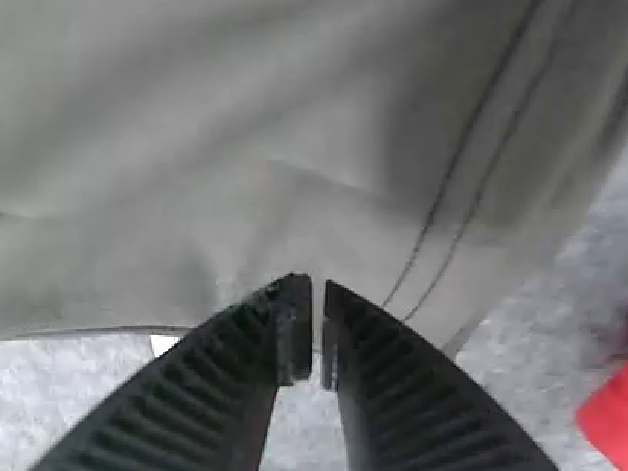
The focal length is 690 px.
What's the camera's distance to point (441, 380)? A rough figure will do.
4 in
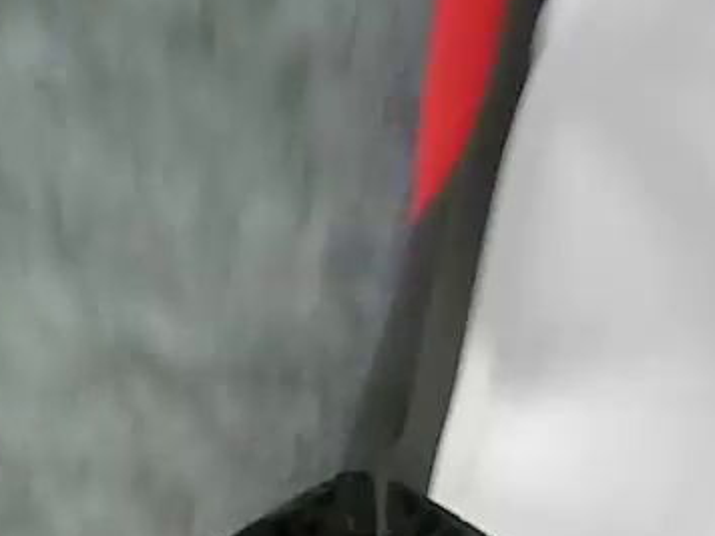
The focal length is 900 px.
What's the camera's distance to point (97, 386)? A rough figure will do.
8 in
